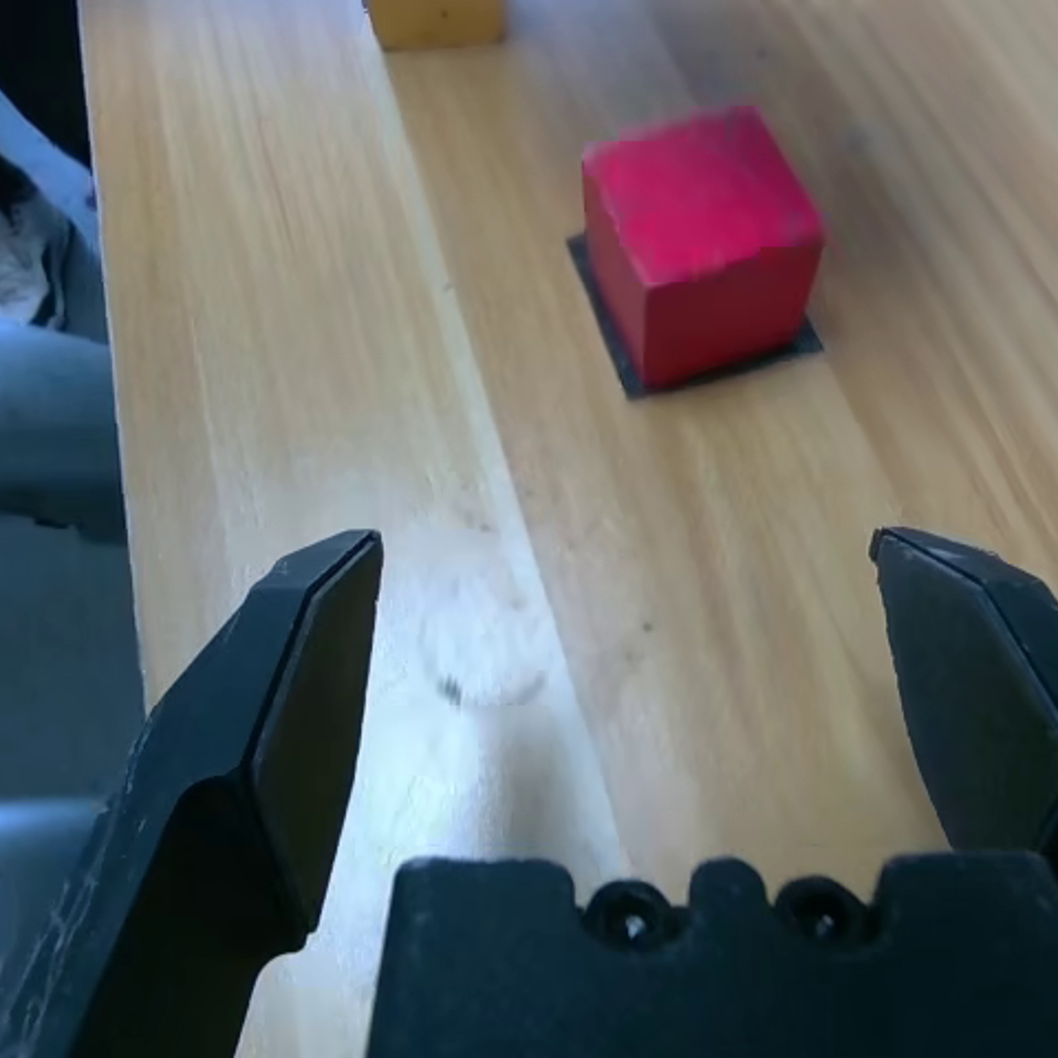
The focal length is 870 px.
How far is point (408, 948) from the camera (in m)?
0.058
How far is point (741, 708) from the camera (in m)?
0.175
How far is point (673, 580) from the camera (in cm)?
18.7
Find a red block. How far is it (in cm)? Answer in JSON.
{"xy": [704, 221], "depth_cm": 17.7}
